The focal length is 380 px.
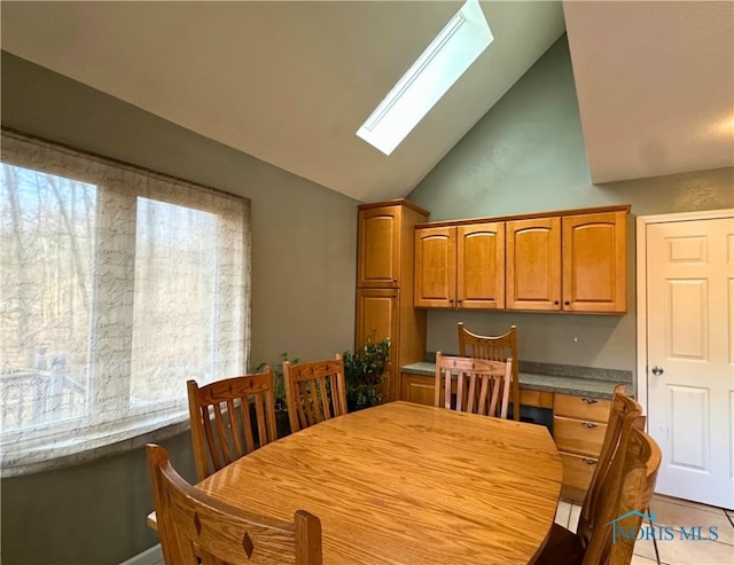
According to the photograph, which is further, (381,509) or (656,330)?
(656,330)

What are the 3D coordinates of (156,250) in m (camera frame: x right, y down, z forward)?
(-1.09, -0.17, 1.94)

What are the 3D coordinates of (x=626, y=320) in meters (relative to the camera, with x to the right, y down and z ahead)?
(2.05, 0.30, 2.97)

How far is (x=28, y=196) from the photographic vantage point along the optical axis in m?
1.50

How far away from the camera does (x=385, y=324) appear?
3363 mm

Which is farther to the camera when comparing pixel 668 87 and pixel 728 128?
pixel 728 128

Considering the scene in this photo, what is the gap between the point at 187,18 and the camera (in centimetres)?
171

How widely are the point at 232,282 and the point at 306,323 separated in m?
0.83

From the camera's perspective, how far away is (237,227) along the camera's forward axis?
93.0 inches

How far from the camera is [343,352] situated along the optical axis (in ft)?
11.0

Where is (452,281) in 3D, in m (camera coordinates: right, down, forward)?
(0.76, -0.01, 3.35)

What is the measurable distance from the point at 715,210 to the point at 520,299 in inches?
57.9

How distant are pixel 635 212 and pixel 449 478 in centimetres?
281

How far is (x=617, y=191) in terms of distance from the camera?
9.99ft

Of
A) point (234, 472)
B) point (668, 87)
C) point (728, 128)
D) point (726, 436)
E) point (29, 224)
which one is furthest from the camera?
point (726, 436)

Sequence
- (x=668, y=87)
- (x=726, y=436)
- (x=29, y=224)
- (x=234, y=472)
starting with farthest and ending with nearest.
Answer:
1. (x=726, y=436)
2. (x=668, y=87)
3. (x=29, y=224)
4. (x=234, y=472)

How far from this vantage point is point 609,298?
2.75m

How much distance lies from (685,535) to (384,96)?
3386 millimetres

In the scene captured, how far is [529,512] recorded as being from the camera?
1.02m

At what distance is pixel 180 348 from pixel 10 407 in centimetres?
71

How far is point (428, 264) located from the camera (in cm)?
348

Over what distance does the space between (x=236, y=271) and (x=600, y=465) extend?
2.06 meters

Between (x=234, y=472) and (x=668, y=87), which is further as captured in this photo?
(x=668, y=87)
